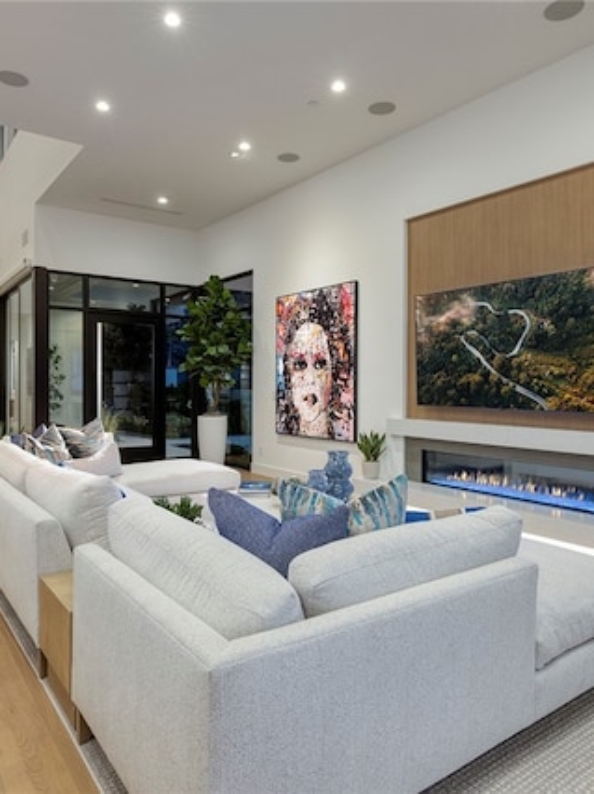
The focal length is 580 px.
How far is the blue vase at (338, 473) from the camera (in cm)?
343.0
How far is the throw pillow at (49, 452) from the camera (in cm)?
400.4
